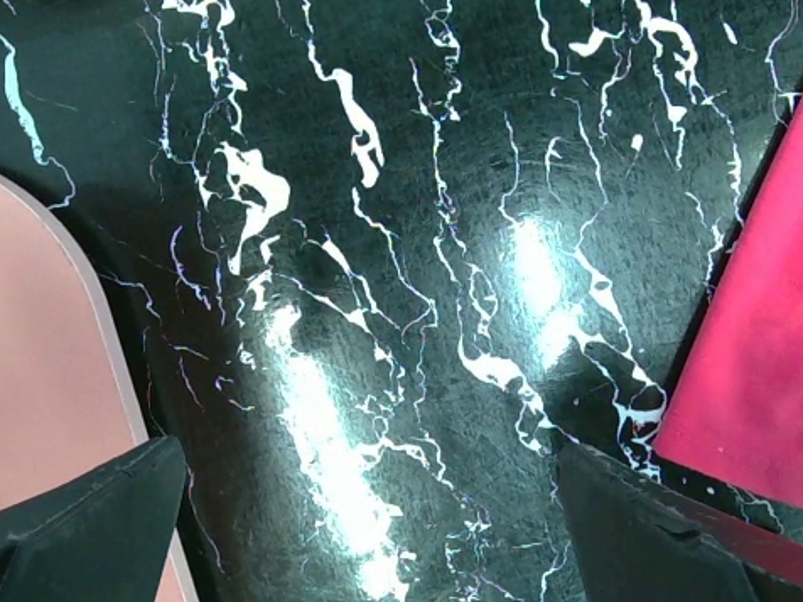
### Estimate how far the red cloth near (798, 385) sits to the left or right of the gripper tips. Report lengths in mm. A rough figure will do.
Right: 202 mm

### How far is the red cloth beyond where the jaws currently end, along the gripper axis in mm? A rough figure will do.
118 mm

